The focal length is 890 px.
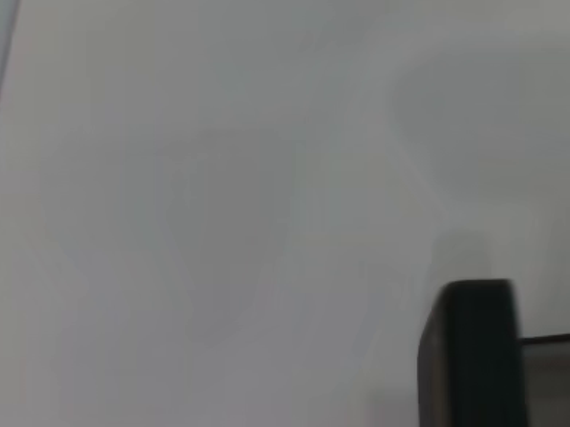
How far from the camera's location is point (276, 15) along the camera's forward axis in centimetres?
36.9

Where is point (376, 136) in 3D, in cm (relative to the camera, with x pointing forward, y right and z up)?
(32.5, 3.4, 2.8)

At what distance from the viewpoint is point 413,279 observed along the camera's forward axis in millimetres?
299

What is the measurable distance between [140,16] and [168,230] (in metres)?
0.112

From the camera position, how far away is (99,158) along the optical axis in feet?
1.276

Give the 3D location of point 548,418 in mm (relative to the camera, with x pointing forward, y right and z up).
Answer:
(266, 78, -61)

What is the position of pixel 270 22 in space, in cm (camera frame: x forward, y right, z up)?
(36.9, -0.6, 8.0)

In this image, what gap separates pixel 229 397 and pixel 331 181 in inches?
3.40

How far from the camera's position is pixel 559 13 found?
0.307 meters

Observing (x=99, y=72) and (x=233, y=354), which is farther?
(x=99, y=72)

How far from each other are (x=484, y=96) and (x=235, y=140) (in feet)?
0.333

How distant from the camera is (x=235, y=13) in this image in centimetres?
38.0

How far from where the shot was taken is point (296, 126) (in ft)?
1.131

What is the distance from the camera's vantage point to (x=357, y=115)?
1.091ft

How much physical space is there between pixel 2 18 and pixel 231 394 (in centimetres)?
22.8

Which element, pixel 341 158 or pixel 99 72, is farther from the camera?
pixel 99 72

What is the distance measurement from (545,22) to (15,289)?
9.50 inches

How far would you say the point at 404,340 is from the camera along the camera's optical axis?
11.53 inches

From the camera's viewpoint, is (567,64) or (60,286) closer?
(567,64)

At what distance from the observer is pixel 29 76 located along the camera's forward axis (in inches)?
16.84

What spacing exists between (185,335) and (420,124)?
11.8 centimetres
